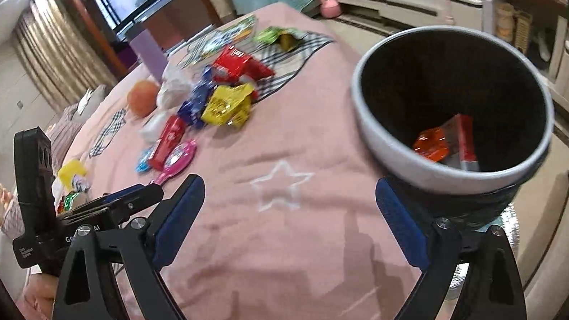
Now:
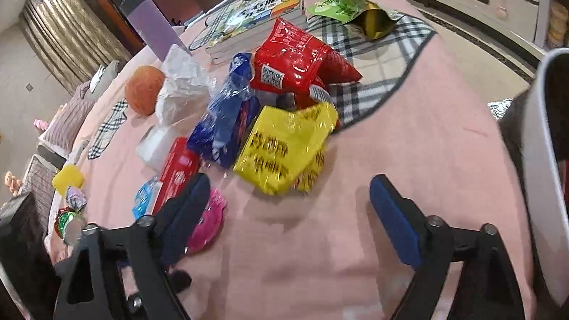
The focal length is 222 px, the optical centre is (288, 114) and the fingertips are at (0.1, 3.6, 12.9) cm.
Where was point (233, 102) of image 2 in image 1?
[203, 88]
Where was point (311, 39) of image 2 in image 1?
[242, 53]
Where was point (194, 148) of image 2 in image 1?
[181, 117]
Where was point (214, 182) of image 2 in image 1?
[192, 136]
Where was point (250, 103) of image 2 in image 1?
[212, 88]
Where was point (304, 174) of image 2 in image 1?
[235, 116]
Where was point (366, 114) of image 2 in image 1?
[274, 91]
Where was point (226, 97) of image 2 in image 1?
[200, 85]
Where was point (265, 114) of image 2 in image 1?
[218, 89]
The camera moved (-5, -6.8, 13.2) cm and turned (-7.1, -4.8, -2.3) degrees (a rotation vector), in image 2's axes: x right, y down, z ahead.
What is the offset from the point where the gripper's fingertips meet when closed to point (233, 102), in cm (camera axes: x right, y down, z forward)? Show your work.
In image 1: (203, 88)
Lens distortion: too large to triangulate
Estimated depth ≈ 16.5 cm
Right of the camera = (x − centre x) × depth / focal length = (233 − 288) × 16.5 / 222 = -4.1 cm
Down from the camera = (y − centre y) × depth / focal length = (102 − 114) × 16.5 / 222 = -0.9 cm
From the fingertips = (right, down, depth) − fingertips = (-4.1, -0.9, 16.5) − (0.1, 3.6, 12.9) = (-4.2, -4.5, 3.6) cm
Between the fingers? no
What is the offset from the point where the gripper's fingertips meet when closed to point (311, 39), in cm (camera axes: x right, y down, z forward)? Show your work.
In image 1: (242, 53)
Lens distortion: too large to triangulate
Estimated depth ≈ 14.6 cm
Right of the camera ≈ 1.6 cm
Down from the camera ≈ -5.2 cm
From the fingertips = (right, down, depth) − fingertips = (1.6, -5.2, 14.6) − (0.1, 3.6, 12.9) = (1.5, -8.8, 1.7) cm
Between the fingers? no
